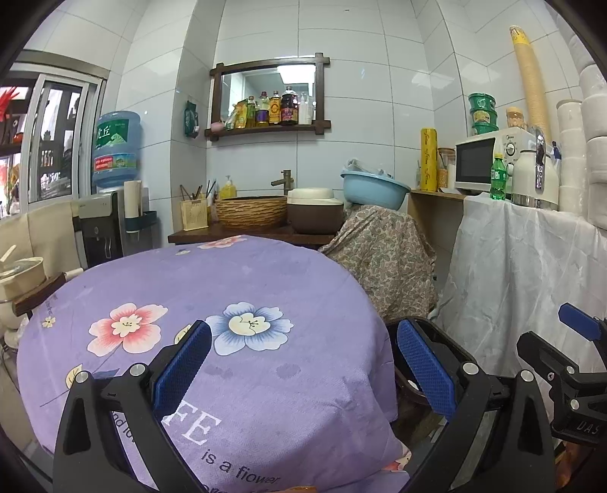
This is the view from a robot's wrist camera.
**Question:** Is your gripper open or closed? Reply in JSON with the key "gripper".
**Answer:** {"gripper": "open"}

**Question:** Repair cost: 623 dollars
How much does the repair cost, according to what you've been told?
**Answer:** 623 dollars

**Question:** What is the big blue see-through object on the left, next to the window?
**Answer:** A large water bottle

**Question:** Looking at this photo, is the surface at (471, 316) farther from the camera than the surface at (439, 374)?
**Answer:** Yes.

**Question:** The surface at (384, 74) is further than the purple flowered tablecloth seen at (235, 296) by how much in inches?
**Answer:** 26.3 inches.

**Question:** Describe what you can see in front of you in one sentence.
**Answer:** A white-tiled room seen past black gripper jaws with blue pads, with a large cloth-covered surface in front and bottles, basins and a microwave along the walls behind it.

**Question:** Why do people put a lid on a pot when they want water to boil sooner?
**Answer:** The lid keeps heat and steam in, so the water warms up faster.

